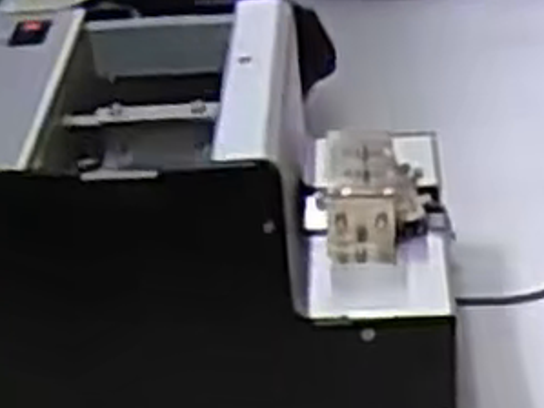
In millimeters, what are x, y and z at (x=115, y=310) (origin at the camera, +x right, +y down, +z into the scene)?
(-55, 37, 460)

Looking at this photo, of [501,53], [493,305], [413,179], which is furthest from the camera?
[501,53]

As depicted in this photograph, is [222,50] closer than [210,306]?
No

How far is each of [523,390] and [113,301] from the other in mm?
191

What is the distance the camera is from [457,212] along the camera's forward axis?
636 mm

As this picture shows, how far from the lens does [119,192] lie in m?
0.427

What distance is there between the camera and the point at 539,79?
28.32 inches

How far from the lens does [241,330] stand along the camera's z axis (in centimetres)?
45.6

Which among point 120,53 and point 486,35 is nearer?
point 120,53

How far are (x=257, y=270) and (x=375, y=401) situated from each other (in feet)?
0.234

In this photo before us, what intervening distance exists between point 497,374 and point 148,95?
0.186 meters

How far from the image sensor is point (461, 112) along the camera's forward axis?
2.296 ft

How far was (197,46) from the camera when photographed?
20.75 inches

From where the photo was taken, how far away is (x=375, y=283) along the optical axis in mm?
466

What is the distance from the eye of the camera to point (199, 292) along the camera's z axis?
45.2 centimetres

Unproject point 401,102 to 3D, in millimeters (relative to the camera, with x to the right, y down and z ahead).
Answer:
(70, -55, 714)

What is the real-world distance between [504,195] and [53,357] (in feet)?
0.874

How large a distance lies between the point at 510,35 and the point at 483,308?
24.7cm

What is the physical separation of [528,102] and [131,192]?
0.335m

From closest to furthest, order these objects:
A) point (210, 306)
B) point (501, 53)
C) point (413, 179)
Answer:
point (210, 306), point (413, 179), point (501, 53)

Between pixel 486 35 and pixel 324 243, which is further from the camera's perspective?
pixel 486 35

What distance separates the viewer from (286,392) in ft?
1.528

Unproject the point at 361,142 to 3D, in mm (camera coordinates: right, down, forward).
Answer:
(34, -23, 496)
